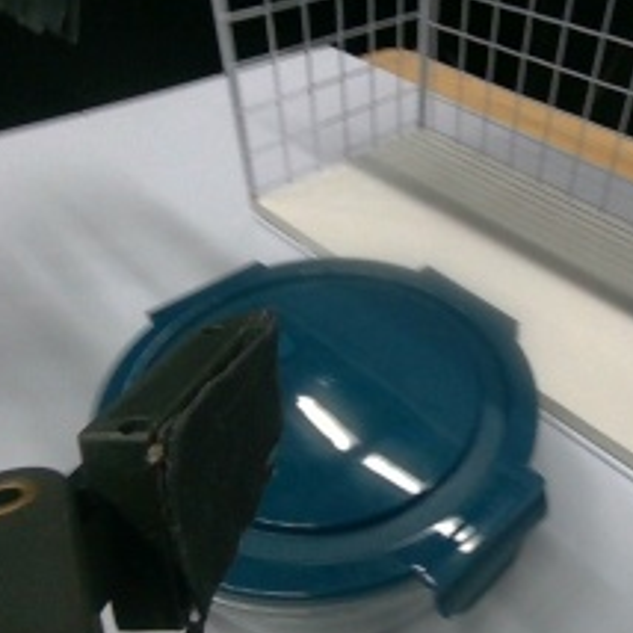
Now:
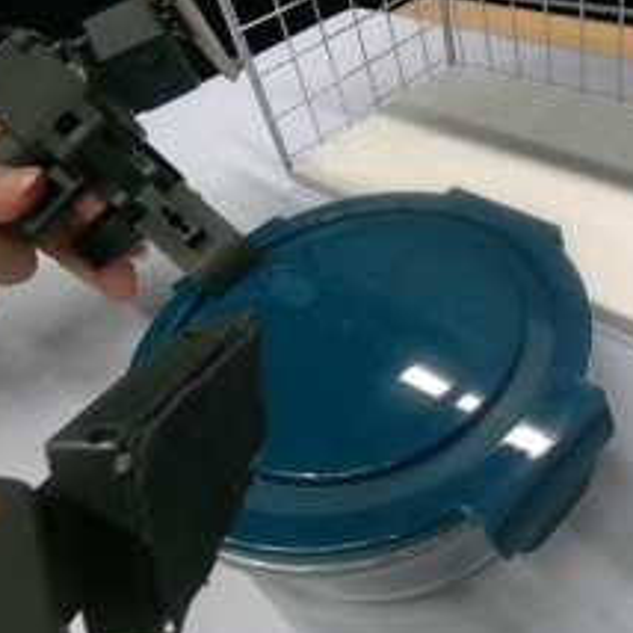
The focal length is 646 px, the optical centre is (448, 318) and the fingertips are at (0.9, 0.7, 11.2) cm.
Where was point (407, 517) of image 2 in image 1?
[355, 572]
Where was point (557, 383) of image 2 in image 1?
[504, 466]
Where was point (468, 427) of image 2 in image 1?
[425, 499]
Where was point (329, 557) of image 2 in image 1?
[273, 600]
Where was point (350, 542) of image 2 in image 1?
[295, 589]
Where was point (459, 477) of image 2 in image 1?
[409, 541]
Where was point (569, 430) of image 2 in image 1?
[511, 509]
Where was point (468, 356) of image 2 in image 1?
[428, 432]
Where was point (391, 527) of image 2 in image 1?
[338, 580]
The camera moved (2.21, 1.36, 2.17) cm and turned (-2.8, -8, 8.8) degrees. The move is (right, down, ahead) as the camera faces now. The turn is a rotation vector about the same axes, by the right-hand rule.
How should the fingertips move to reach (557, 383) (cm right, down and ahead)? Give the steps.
Same point in image 1: (504, 466)
Lens distortion: small
Without the rotation = (504, 466) rotated by (2.8, 8, -8.8) degrees = (615, 419)
Disparity in x = 615 - 557 = 58 px
Pixels from centre = 615 - 448 = 167 px
Depth = (focal length × move right - pixels from centre × move ahead) / disparity = (646 × 2.21 - 167 × 2.17) / 58 = (1427.66 - 362.39) / 58 = 1065.27 / 58 = 18.4 cm
Right of the camera = (x - centre x) × depth / focal length = (557 - 448) × 18.4 / 646 = 3.1 cm
Down from the camera = (y - centre y) × depth / focal length = (383 - 318) × 18.4 / 646 = 1.9 cm
Offset = (right, down, depth) - fingertips = (3.1, 1.9, 18.4) - (0.9, 0.7, 11.2) = (2.2, 1.2, 7.2) cm
If I closed now, would that point be between the fingertips? no
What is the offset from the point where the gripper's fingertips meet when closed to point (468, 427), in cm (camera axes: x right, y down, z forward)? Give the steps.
Same point in image 1: (425, 499)
Lens distortion: small
Without the rotation = (425, 499) rotated by (2.8, 8, -8.8) degrees = (540, 461)
Disparity in x = 540 - 468 = 72 px
Pixels from centre = 540 - 448 = 92 px
Depth = (focal length × move right - pixels from centre × move ahead) / disparity = (646 × 2.21 - 92 × 2.17) / 72 = (1427.66 - 199.64) / 72 = 1228.02 / 72 = 17.1 cm
Right of the camera = (x - centre x) × depth / focal length = (468 - 448) × 17.1 / 646 = 0.5 cm
Down from the camera = (y - centre y) × depth / focal length = (427 - 318) × 17.1 / 646 = 2.9 cm
Offset = (right, down, depth) - fingertips = (0.5, 2.9, 17.1) - (0.9, 0.7, 11.2) = (-0.4, 2.2, 5.9) cm
If I closed now, would that point be between the fingertips? no
